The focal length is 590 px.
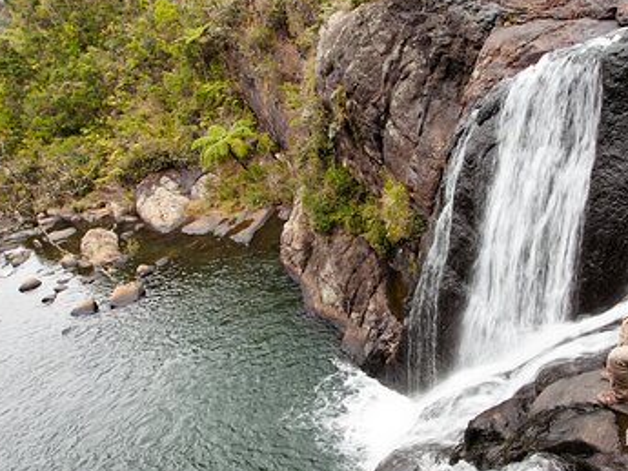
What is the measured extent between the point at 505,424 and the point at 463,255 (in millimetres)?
4335

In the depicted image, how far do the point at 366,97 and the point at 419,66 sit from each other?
1640 millimetres

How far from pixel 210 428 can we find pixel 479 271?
6407 millimetres

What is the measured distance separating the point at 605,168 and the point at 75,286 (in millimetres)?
19610

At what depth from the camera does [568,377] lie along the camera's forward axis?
22.3 feet

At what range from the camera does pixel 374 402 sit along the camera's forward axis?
38.9ft

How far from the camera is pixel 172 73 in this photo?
31.2m

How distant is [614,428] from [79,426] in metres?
11.7

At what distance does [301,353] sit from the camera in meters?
14.3

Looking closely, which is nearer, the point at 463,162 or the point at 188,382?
the point at 463,162

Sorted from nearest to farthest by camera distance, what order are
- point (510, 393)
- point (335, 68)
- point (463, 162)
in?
1. point (510, 393)
2. point (463, 162)
3. point (335, 68)

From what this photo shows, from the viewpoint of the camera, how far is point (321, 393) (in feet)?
41.1

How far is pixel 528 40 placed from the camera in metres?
11.2

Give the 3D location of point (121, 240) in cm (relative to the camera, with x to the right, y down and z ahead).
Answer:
(-778, 35, 2598)

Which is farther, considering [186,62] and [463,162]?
[186,62]

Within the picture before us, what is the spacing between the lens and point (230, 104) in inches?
1121

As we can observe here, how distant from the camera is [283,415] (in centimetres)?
1203

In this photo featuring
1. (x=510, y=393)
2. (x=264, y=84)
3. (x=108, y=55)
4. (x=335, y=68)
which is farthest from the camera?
(x=108, y=55)

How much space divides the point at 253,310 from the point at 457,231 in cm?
794

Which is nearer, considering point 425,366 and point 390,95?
point 425,366

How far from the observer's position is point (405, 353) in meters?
12.1

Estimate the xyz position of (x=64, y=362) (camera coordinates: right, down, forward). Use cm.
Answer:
(-667, 356, 1704)

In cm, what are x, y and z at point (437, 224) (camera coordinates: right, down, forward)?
(249, -21, 1147)
